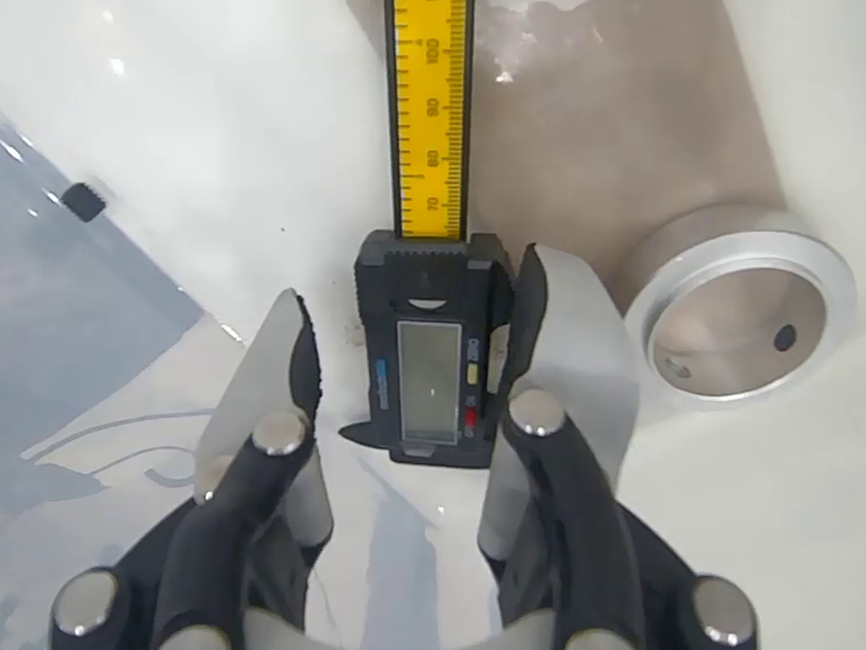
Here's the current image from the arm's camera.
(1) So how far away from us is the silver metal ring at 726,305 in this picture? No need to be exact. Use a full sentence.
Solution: The camera is separated from the silver metal ring at 726,305 by 13 cm.
